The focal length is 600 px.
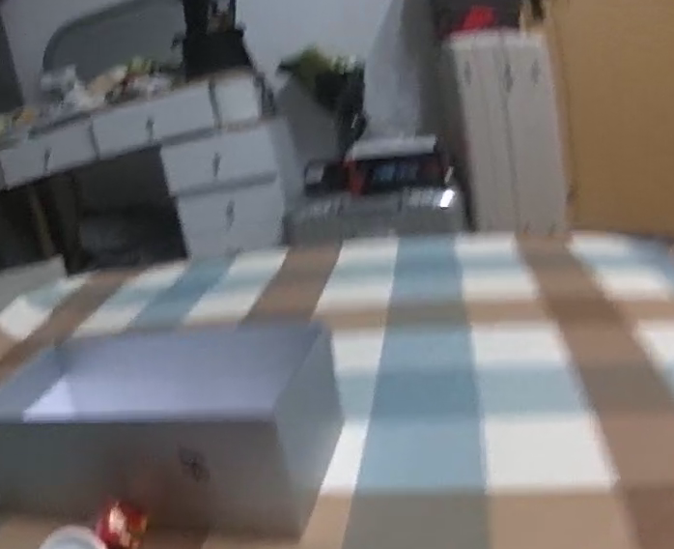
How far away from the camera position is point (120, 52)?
6.630ft

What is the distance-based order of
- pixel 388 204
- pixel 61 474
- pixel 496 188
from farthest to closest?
pixel 496 188, pixel 388 204, pixel 61 474

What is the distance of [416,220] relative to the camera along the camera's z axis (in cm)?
150.1

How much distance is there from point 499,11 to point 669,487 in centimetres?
168.2

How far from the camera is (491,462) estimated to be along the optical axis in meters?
0.28

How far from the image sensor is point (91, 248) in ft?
6.49

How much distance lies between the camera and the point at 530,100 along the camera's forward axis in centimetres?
157.4

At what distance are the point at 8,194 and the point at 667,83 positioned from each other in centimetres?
246.4

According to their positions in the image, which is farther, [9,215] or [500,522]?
[9,215]

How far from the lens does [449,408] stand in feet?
1.08

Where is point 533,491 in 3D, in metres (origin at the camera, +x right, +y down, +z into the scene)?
(0.093, 0.093, 0.251)

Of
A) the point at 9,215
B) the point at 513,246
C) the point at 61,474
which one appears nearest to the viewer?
the point at 61,474

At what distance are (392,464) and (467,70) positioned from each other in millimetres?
1486

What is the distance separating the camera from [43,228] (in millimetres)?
2011

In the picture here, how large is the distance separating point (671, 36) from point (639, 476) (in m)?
2.27

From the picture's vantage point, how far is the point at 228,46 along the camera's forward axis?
5.635 feet

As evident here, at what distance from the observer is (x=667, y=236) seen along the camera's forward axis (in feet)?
7.01

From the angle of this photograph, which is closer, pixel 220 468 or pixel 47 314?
pixel 220 468

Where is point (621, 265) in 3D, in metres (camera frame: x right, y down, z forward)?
(0.279, -0.025, 0.542)

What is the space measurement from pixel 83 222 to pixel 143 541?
2.03 m

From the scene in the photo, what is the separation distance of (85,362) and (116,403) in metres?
0.03

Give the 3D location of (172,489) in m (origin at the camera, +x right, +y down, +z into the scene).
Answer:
(-0.072, 0.094, 0.242)

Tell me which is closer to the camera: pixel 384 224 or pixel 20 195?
pixel 384 224
